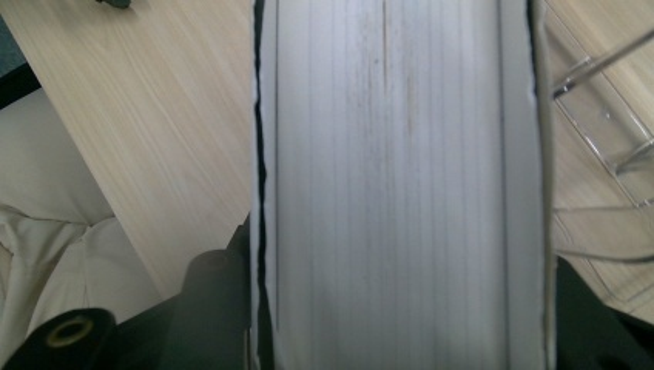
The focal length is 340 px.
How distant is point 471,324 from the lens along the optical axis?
62 millimetres

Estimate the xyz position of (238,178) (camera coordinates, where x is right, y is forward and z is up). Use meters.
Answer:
(-0.075, 0.284, 0.005)

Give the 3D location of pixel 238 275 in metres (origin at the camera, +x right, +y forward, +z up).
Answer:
(-0.019, 0.072, -0.020)

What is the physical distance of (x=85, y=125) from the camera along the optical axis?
0.299 meters

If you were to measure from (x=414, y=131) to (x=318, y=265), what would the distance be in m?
0.032

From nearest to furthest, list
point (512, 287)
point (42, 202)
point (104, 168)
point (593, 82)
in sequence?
1. point (512, 287)
2. point (593, 82)
3. point (104, 168)
4. point (42, 202)

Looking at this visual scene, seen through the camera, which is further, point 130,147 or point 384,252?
point 130,147

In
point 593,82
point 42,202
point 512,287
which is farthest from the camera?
point 42,202

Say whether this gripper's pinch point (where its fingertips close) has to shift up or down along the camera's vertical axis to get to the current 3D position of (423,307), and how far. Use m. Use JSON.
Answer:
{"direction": "down", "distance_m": 0.017}

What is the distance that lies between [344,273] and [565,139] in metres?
0.279

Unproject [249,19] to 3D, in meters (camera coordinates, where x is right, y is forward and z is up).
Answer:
(-0.069, 0.296, 0.147)

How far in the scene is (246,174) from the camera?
0.933 ft

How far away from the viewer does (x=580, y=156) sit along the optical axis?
26.3 centimetres

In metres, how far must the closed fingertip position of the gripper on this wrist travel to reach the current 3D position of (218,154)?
0.205

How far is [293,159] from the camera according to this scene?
6.6 centimetres

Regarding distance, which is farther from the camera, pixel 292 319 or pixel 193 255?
pixel 193 255

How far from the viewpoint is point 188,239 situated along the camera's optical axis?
0.283m

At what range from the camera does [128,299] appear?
34.3cm

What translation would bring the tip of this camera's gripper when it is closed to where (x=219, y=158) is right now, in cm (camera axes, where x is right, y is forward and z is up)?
(-10.0, 17.5, 2.9)

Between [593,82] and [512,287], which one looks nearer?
[512,287]

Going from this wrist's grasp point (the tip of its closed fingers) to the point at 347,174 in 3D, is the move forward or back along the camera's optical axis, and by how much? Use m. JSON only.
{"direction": "back", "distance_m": 0.048}

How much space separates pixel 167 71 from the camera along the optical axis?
0.298 meters

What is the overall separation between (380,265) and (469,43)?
45 mm

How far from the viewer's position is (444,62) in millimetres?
62

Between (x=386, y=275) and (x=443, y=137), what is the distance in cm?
2.8

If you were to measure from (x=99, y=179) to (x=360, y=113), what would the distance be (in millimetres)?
310

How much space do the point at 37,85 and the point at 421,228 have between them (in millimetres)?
603
